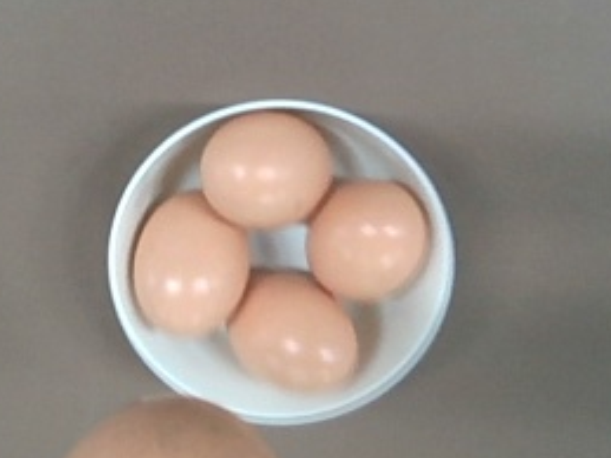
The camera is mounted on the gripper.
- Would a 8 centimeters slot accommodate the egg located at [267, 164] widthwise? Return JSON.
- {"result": true}
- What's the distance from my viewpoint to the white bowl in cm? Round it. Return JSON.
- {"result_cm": 33}
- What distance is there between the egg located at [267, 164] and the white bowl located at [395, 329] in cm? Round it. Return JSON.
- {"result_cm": 8}
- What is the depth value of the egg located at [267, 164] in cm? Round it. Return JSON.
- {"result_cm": 30}
